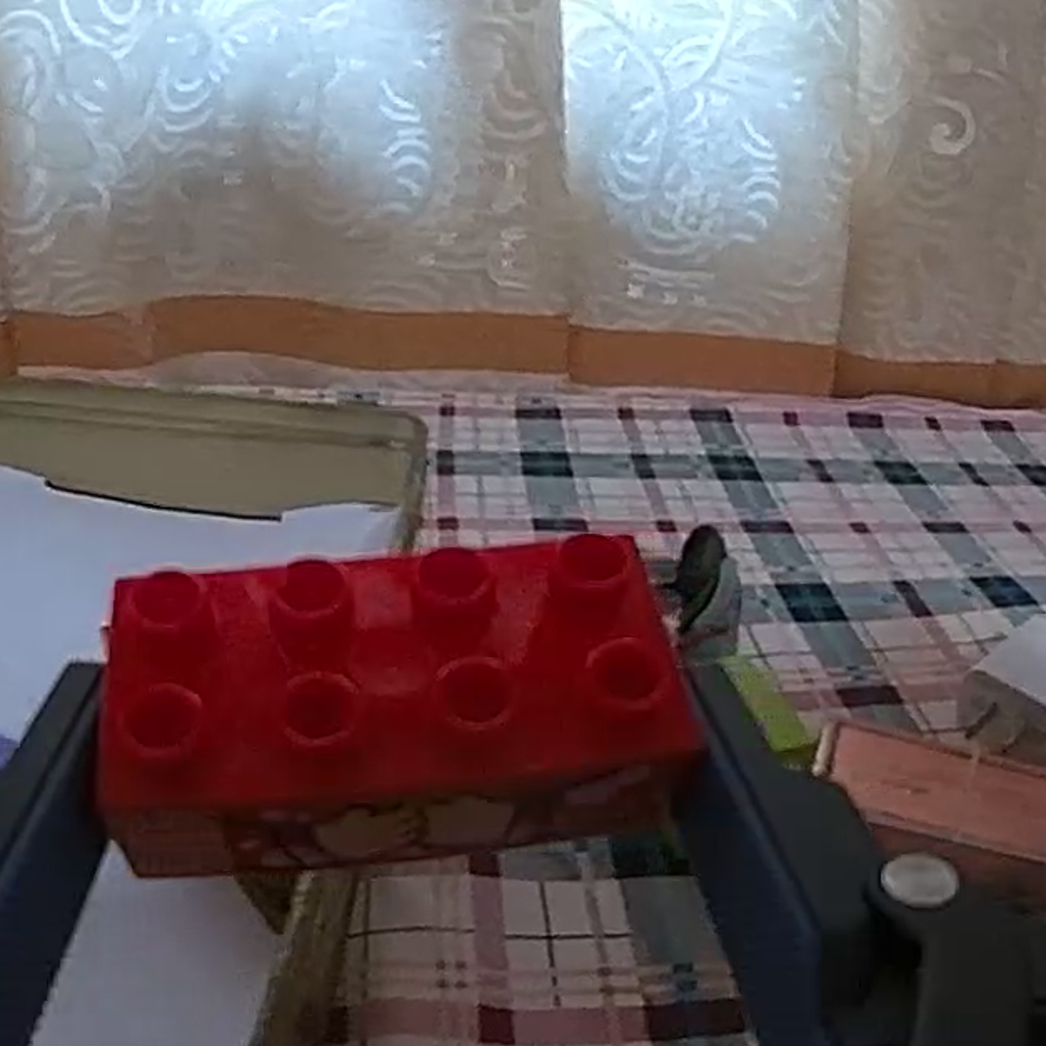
### If a scanner read the photo column by column starting from the right, which would it reach first: the red brick near x=397, y=699 or the white charger?
the white charger

### Sweeping the red brick near x=397, y=699 farther from the white charger: fingers go on which side of the red brick near x=397, y=699, right or left, in the camera view?
right

### If only the left half of the picture were blacked out, would the pink box near x=948, y=791 be mostly blacked out too?
no

